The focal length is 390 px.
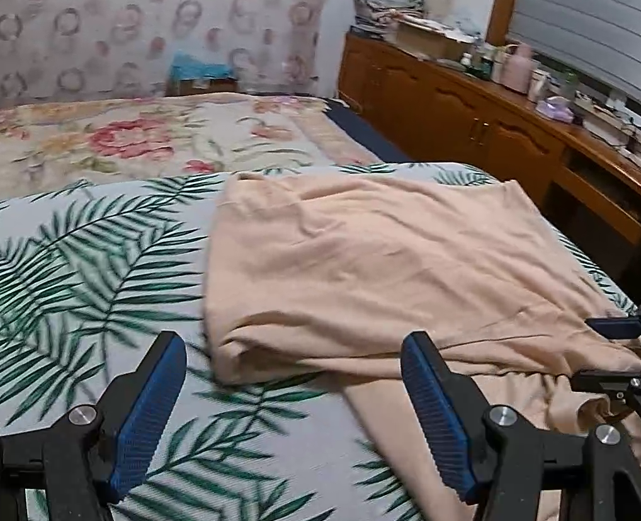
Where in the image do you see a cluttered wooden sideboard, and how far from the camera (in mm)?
(491, 121), 1374 mm

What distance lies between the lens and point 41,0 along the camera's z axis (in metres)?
1.154

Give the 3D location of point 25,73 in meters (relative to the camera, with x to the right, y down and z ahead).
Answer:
(-1.426, -0.903, 1.329)

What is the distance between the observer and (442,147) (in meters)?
1.631

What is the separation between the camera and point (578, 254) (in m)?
0.379

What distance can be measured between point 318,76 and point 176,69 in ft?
2.818

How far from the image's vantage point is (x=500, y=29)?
1.601 meters

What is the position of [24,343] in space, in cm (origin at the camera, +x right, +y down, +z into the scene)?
(-16.5, 4.9, 17.0)

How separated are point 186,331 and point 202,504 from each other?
0.099 meters

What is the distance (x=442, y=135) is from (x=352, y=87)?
0.765 metres

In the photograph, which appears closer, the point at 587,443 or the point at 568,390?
the point at 587,443

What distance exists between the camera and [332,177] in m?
0.379

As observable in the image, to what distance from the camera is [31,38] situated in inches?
48.84

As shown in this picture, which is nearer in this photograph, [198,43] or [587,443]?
[587,443]

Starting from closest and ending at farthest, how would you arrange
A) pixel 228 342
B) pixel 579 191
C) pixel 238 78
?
pixel 228 342
pixel 579 191
pixel 238 78

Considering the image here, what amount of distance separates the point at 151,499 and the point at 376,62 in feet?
7.030

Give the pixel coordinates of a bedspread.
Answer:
[63,297]

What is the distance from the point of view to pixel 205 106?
4.075 feet

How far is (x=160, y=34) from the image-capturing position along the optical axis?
1581 mm

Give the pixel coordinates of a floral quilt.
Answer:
[138, 140]

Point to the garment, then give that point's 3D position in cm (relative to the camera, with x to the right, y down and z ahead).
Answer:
(397, 273), at (5.8, 1.0, 28.8)
